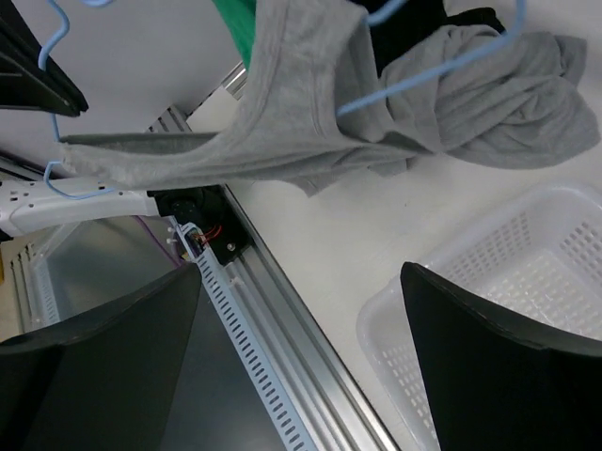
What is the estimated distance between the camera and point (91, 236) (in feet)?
2.612

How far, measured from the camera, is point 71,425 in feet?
0.234

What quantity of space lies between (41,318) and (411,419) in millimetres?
778

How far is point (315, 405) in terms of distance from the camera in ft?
1.605

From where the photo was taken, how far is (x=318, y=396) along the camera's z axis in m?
0.491

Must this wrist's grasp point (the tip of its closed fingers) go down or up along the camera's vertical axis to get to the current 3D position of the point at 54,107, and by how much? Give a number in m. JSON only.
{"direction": "up", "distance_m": 0.098}

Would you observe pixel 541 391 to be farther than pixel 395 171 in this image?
No

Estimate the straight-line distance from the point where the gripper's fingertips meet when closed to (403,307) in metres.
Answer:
0.292

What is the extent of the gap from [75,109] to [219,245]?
0.388 meters

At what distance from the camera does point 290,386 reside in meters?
0.512

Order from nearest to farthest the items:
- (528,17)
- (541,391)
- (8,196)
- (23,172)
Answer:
(541,391)
(8,196)
(528,17)
(23,172)

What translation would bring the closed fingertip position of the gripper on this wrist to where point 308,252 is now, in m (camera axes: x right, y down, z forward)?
(0.012, 0.016, 0.409)

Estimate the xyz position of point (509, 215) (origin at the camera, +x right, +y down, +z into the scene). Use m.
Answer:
(0.204, -0.015, 0.359)

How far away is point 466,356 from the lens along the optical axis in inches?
3.65

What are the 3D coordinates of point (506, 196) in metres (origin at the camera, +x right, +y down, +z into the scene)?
(0.258, -0.043, 0.461)

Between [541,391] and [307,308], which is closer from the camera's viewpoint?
[541,391]

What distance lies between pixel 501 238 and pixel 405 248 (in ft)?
0.443

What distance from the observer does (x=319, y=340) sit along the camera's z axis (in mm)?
513

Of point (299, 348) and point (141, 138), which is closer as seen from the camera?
point (141, 138)

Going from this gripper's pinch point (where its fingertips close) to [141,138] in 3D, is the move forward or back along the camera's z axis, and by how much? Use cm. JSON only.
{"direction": "forward", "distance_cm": 15.4}

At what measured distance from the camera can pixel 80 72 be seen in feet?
2.163

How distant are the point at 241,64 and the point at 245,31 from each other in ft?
0.849

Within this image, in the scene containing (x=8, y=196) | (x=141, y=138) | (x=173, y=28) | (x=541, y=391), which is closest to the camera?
(x=541, y=391)

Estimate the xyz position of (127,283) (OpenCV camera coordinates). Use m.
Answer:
(-0.338, 0.102, 0.707)

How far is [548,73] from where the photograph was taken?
46.0 centimetres

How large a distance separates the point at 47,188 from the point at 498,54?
60.2 cm
